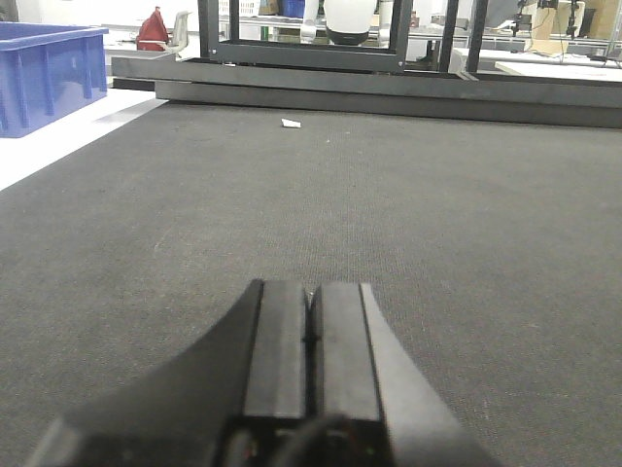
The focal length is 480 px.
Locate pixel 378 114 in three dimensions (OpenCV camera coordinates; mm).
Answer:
(162, -201, 989)

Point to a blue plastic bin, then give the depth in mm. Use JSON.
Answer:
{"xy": [48, 73], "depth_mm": 839}

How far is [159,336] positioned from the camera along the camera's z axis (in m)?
0.317

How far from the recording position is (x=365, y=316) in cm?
10.0

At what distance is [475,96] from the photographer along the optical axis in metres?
0.963

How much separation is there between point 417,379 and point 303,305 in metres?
0.029

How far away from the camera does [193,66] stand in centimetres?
99.9

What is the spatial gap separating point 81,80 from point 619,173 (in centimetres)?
95.3

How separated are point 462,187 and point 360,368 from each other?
573mm

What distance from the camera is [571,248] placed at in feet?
1.551

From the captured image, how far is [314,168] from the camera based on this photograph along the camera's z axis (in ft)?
2.151

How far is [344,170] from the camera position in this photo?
65.7cm

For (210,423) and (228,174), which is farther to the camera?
(228,174)

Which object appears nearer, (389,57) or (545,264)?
(545,264)

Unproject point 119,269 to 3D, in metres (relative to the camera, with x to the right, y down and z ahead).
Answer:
(-0.147, 0.047, 0.392)

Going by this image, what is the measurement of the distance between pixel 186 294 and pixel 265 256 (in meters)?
0.085

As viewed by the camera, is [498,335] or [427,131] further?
[427,131]

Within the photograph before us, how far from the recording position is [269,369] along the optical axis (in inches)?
3.14
